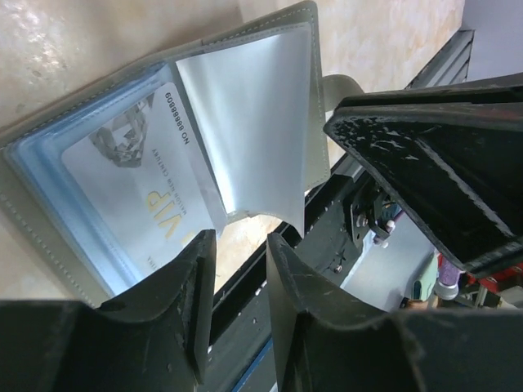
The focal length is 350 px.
With the gripper as reference, the white VIP credit card seen at [131, 187] sits to the left.
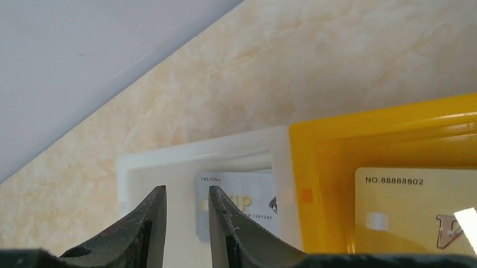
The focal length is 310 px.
With the gripper as reference, the card seen at [245, 200] sits to the right.
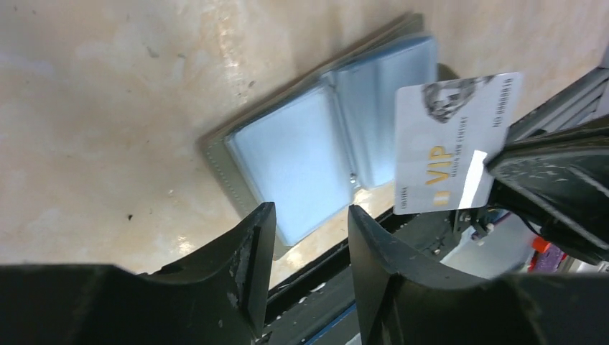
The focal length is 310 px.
With the gripper as reference, the white VIP card sits to the right.
